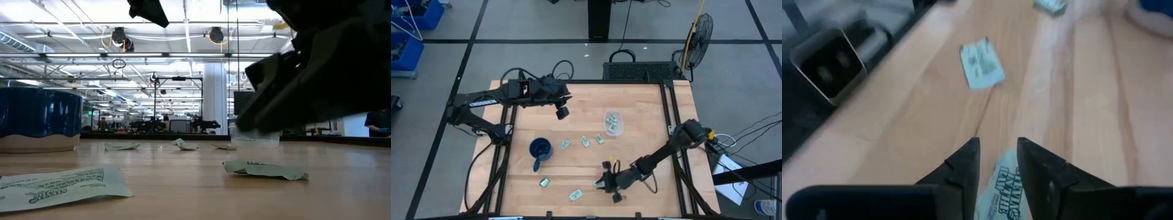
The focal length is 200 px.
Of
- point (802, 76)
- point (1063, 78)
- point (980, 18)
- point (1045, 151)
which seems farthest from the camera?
point (980, 18)

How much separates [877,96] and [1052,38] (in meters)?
0.195

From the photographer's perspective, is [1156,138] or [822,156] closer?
[822,156]

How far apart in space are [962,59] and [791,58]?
0.126 metres

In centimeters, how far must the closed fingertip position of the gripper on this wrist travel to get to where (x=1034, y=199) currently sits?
3.5

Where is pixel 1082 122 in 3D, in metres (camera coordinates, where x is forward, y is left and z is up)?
(0.158, -0.083, -0.009)

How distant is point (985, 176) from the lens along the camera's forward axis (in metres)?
0.129

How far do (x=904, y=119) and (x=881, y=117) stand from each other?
1.7 cm

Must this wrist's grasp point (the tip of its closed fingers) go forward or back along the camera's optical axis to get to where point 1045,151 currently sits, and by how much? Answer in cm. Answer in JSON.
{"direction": "back", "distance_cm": 2.4}

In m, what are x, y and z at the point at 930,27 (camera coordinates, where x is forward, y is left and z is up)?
(0.229, 0.056, 0.097)

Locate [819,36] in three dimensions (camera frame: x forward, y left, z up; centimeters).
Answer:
(13.4, 10.9, 5.1)

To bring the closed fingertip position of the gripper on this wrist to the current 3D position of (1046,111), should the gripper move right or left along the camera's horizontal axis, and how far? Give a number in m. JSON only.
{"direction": "right", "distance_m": 0.046}

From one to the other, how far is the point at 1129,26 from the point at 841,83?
33.0 centimetres

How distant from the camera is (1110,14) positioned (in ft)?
0.883

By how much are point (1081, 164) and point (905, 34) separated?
8.34 inches

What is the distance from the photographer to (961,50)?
20.4 centimetres

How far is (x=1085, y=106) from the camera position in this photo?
0.553ft

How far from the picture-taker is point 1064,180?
0.201ft

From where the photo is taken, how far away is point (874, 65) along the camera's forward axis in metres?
0.186

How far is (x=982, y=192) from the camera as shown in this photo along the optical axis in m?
0.123

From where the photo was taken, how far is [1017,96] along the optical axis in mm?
172

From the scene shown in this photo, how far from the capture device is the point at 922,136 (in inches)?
5.67

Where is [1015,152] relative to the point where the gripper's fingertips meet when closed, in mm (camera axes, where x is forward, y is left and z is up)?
(30, -15, -11)

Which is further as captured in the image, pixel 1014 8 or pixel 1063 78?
pixel 1014 8

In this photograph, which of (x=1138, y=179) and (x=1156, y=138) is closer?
(x=1138, y=179)

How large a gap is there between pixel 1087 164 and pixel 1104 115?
51 mm

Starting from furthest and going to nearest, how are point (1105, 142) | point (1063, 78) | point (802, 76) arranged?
point (1063, 78) > point (1105, 142) > point (802, 76)
